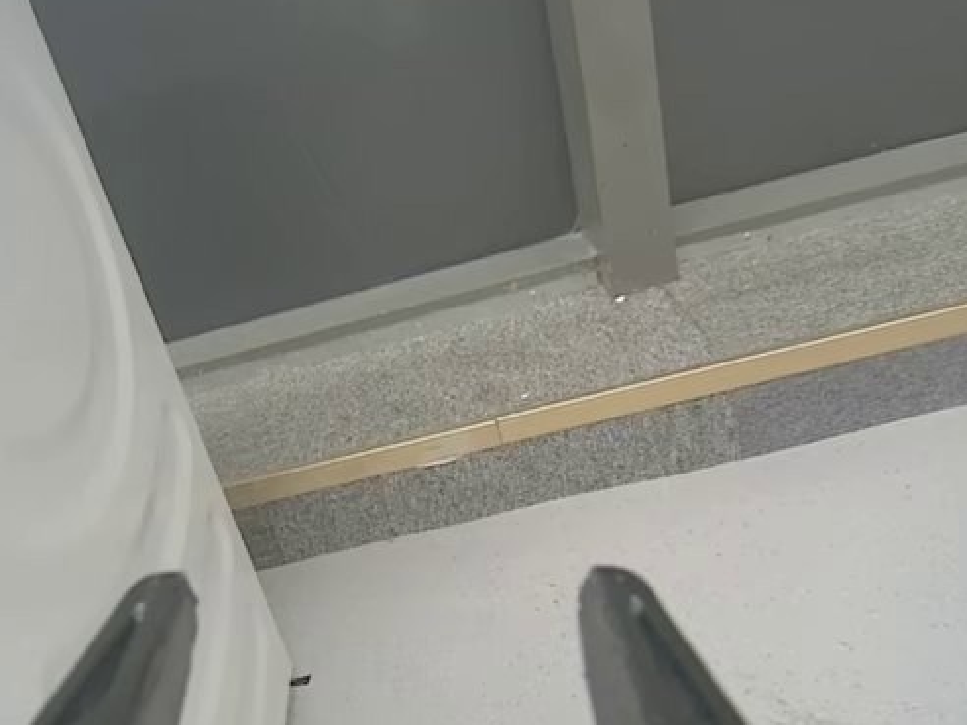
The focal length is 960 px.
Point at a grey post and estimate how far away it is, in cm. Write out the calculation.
Position in the image: (616, 52)
Edge pixels: (551, 25), (649, 10)
Size in pixels = √((649 - 551)² + (25 - 10)²) = 99 px
True size ≈ 9.8 cm
Depth = focal length · true size / size in pixels = 960 · 9.8 / 99 = 95.0 cm
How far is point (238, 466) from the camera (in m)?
1.05
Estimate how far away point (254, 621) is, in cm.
80.9
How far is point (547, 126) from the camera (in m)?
1.11
